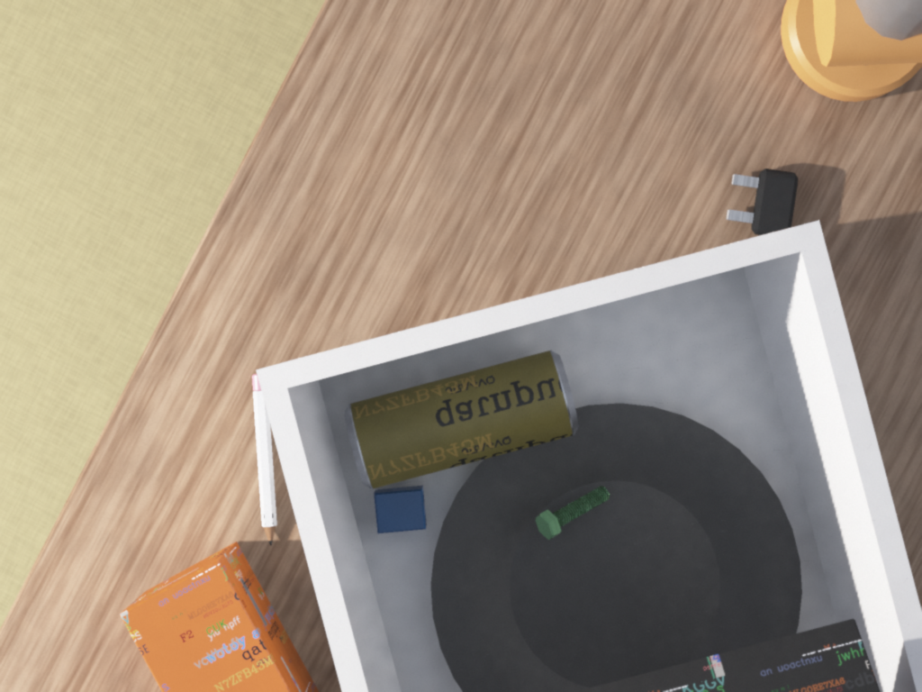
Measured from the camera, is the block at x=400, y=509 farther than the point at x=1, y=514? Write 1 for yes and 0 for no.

0

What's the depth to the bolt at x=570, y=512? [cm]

123

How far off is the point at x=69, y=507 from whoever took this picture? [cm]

126

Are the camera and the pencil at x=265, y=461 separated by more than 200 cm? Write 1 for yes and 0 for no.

0

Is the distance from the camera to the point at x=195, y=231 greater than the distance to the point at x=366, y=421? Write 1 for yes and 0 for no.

1

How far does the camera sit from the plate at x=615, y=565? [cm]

126

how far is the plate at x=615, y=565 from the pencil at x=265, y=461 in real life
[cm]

23

